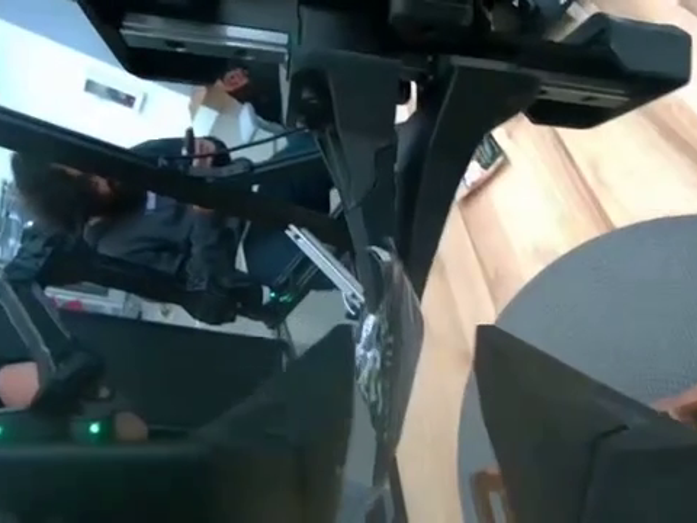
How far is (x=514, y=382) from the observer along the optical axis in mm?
82

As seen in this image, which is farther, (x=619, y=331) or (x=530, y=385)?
(x=619, y=331)

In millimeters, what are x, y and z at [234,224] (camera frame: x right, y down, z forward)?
(-344, -113, 1458)

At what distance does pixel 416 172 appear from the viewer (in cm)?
14.7

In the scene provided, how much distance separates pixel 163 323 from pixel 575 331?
2.311 metres

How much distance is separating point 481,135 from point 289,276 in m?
0.727

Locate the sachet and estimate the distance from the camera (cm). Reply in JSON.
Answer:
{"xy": [382, 342], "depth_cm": 10.9}

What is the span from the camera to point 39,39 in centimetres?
452.7

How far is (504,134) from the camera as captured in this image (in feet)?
1.674

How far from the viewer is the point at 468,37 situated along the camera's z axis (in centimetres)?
14.3

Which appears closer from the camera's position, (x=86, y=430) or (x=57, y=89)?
(x=86, y=430)

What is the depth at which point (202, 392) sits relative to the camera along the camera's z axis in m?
2.285

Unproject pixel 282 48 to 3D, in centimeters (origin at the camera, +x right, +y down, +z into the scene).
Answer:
(-2.0, -6.6, 14.8)

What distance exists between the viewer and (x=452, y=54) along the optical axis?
147mm

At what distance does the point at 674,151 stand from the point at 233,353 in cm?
238.8

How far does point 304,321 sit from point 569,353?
2.297 meters

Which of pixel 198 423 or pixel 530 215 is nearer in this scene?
pixel 530 215

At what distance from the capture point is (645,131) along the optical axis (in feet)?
1.221
